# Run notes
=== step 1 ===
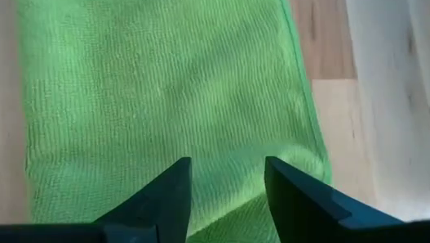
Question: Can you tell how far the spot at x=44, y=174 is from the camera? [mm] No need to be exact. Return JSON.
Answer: {"answer_mm": 126}

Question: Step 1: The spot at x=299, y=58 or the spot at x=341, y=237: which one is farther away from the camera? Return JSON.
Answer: {"answer": "spot at x=299, y=58"}

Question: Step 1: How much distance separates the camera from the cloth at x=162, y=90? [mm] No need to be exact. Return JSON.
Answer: {"answer_mm": 142}

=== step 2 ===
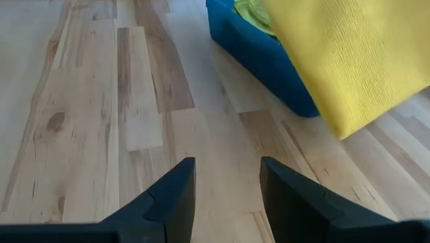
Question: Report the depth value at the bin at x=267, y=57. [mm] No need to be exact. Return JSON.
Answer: {"answer_mm": 315}

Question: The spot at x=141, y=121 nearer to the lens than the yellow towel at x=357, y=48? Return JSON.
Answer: {"answer": false}

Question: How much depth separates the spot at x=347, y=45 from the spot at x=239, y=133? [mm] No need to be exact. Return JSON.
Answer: {"answer_mm": 78}

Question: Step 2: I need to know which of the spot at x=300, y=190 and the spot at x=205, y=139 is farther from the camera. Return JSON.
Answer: {"answer": "spot at x=205, y=139"}

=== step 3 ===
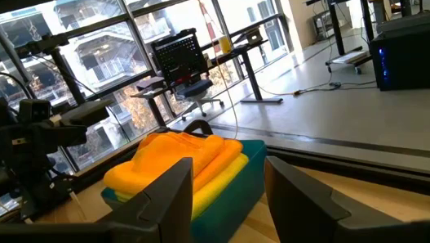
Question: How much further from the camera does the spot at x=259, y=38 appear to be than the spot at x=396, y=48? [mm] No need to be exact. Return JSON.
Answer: {"answer_mm": 699}

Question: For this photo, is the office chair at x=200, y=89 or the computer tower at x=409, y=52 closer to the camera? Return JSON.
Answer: {"answer": "computer tower"}

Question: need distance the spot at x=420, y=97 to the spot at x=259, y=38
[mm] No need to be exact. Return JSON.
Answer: {"answer_mm": 1649}

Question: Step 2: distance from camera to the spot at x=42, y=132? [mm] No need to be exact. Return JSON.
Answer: {"answer_mm": 265}

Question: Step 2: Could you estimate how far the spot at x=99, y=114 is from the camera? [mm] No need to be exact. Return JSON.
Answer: {"answer_mm": 288}

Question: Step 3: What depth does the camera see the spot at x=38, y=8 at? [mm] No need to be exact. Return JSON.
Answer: {"answer_mm": 2970}

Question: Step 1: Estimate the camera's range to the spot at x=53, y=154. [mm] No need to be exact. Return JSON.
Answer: {"answer_mm": 129}

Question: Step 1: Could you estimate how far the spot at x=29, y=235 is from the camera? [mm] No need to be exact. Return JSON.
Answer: {"answer_mm": 33}

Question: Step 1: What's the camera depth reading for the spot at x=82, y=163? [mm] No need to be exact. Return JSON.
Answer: {"answer_mm": 130}

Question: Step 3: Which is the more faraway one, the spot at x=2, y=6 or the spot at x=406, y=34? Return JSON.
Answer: {"answer": "spot at x=2, y=6"}

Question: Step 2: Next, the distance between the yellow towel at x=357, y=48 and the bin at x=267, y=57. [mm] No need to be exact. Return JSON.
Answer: {"answer_mm": 123}

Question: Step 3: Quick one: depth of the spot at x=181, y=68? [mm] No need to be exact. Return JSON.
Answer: {"answer_mm": 2448}

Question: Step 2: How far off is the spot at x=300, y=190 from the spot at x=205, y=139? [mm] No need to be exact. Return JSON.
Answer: {"answer_mm": 198}

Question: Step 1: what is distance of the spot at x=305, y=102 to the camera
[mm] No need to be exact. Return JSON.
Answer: {"answer_mm": 152}

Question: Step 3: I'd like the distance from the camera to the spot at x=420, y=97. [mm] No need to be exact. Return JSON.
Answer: {"answer_mm": 2204}

